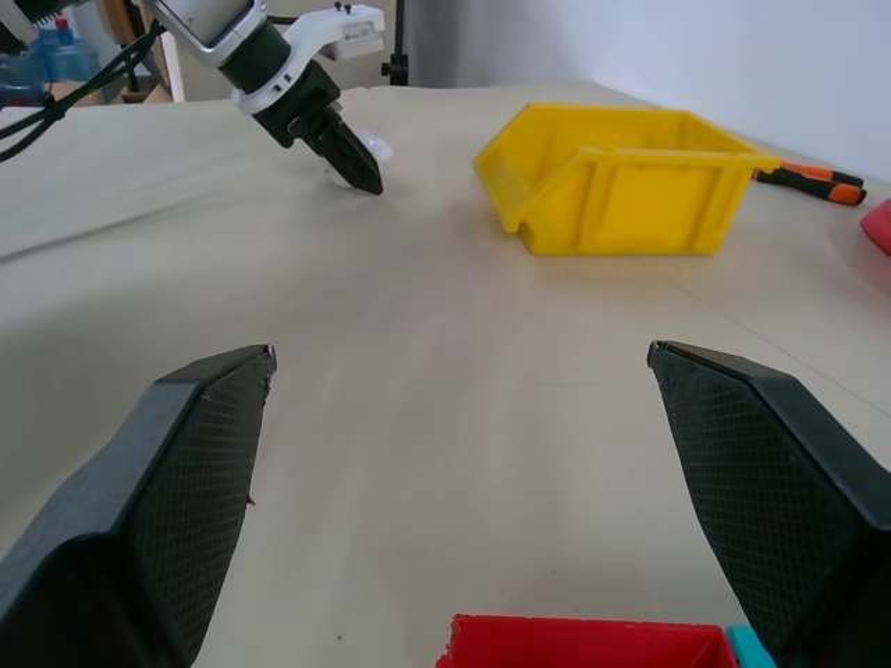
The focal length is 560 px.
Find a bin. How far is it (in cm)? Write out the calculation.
Position in the image: (627, 194)
Endpoints: (481, 179), (752, 179)
Size in the image = 752 − 481 = 271 px
True size ≈ 18.9 cm
Distance = focal length × true size / size in the image = 560 × 18.9 / 271 = 39.1 cm
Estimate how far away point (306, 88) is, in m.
0.39
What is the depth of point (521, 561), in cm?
19.2
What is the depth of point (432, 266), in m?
0.36
